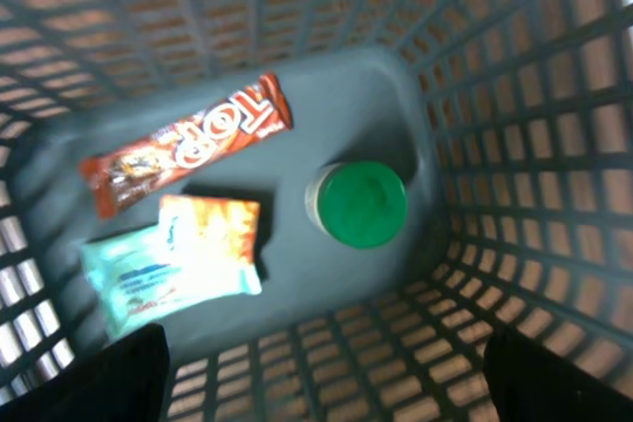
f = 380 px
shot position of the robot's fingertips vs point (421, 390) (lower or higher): higher
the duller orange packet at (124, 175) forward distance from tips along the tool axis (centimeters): 22.1
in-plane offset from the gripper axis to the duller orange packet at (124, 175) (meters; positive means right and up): [-0.163, -0.038]
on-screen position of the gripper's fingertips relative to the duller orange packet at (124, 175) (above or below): below
